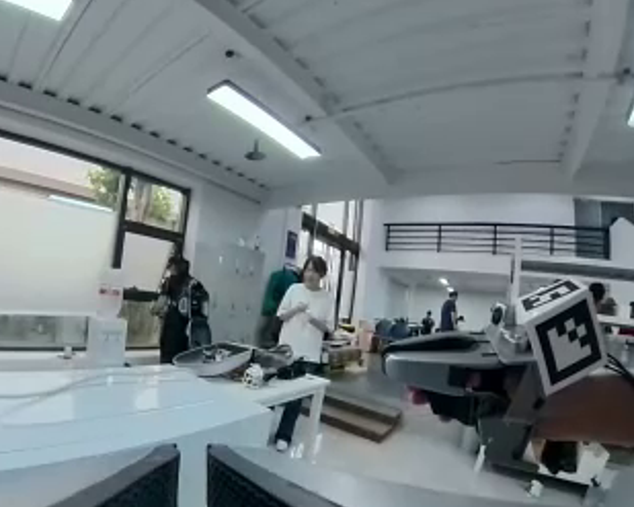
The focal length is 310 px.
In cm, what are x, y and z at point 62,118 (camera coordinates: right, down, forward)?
(-224.2, -141.2, 217.0)

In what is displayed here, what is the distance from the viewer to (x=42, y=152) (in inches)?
89.34

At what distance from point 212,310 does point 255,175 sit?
2.036 metres

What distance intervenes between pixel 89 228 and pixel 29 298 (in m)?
1.021

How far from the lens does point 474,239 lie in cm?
541.2

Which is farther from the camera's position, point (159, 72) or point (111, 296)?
point (111, 296)

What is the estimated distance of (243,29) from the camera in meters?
1.651

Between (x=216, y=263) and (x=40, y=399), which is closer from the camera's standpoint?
(x=40, y=399)

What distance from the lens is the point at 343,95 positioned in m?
2.564

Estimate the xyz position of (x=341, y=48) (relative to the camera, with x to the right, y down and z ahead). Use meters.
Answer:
(0.245, -1.373, 2.033)

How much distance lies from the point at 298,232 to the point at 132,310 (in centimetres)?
289.8

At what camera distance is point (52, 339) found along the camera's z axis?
2.337 m

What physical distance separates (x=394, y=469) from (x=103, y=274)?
3117mm

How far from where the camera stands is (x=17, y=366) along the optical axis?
1588 mm

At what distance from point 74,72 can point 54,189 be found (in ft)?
4.164

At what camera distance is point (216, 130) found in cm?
309.5

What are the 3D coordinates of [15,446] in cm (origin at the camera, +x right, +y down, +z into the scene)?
(-29.0, 19.9, 17.4)

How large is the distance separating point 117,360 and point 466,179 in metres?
4.185

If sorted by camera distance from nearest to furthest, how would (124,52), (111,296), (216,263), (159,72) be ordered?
1. (124,52)
2. (159,72)
3. (111,296)
4. (216,263)

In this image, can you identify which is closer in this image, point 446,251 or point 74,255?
point 74,255

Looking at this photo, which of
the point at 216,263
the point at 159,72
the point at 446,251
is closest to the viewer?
the point at 159,72

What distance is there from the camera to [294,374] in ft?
6.139

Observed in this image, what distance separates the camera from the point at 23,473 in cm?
15.3
